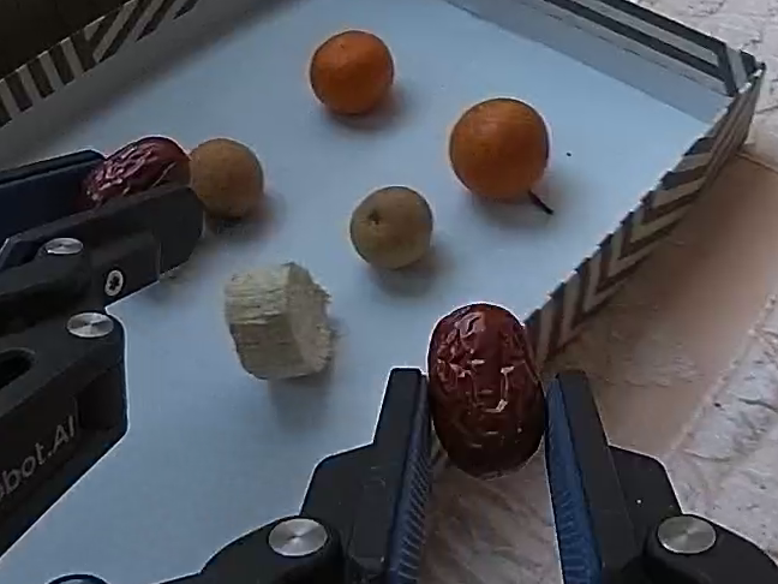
### If this photo were rotated a quarter turn counterclockwise, would the pale block at column 277, row 321 end up below or above the red date?
(A) below
(B) above
(A)

### Which would a lidar pulse from the camera bounce back from later: the pale block at column 277, row 321 or the red date?
(A) the red date
(B) the pale block
(B)

### If the photo were cut along a vertical line running between the red date and the pale block at column 277, row 321, which piece would hold the pale block at column 277, row 321, the left or right one?
(A) left
(B) right
(A)

### Is it true that the part of the tray at column 658, row 195 is anywhere but the right half of the image?
(A) no
(B) yes
(A)

### Would swinging the camera left bring the tray at column 658, row 195 closer to the middle of the image?
(A) yes
(B) no
(B)

